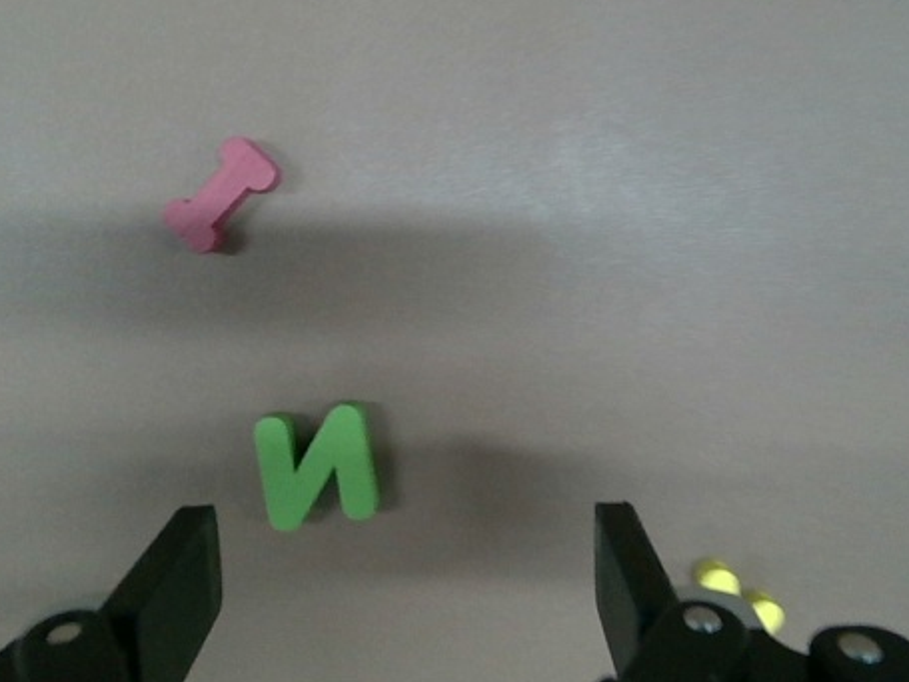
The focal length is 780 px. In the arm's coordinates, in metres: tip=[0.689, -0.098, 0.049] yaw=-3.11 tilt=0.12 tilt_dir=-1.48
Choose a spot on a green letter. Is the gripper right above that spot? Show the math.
Green letter: pixel (340, 451)
Spot straight below the gripper: (419, 460)
Gap right in the image ~ -0.021 m
Gap up in the image ~ 0.004 m
Image right, in the arm's axes = (cos(yaw), sin(yaw)) = (cos(-3.11), sin(-3.11)) = (-1.000, -0.032)
Image up, in the arm's axes = (-sin(yaw), cos(yaw)) = (0.032, -1.000)
Move = gap right * image right + gap up * image up = -0.021 * (-1.000, -0.032) + 0.004 * (0.032, -1.000) = (0.021, -0.003) m
Goal = tip + move = (0.689, -0.098) + (0.021, -0.003) = (0.710, -0.101) m
Length of the move = sqrt(0.021**2 + (-0.003)**2) = 0.021 m
Lined up (within 0.02 m)? 0.021 >= 0.02, so no
